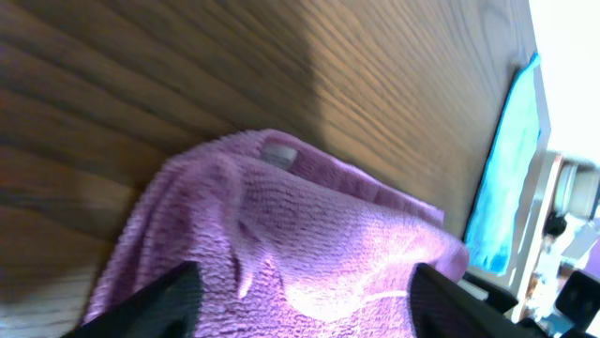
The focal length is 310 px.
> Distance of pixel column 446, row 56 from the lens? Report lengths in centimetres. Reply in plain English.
In camera coordinates, pixel column 446, row 56 has a depth of 25.3 centimetres.
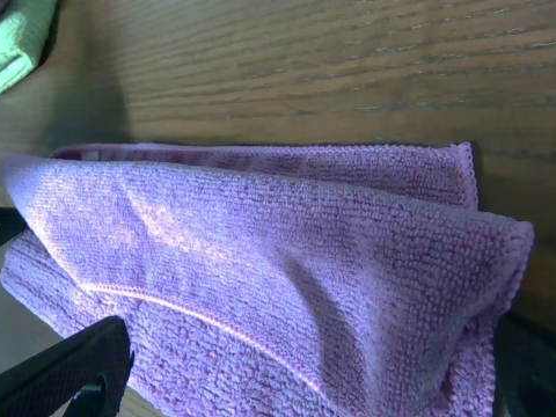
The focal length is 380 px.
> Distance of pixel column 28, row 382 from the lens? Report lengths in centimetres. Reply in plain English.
In camera coordinates, pixel column 28, row 382 has a depth of 6.9 centimetres.
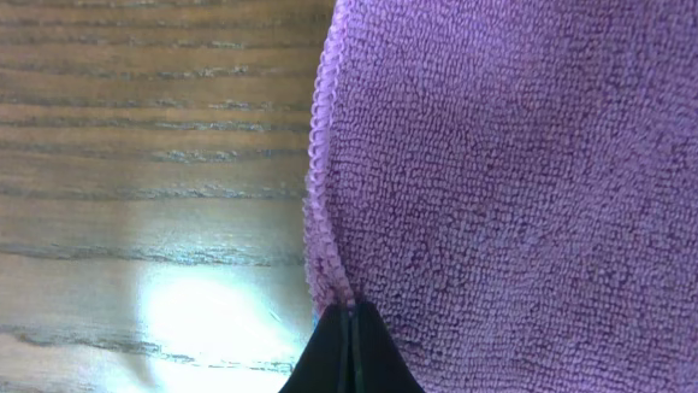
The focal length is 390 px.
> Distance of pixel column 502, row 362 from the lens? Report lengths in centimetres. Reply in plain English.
In camera coordinates, pixel column 502, row 362 has a depth of 9.1 centimetres.
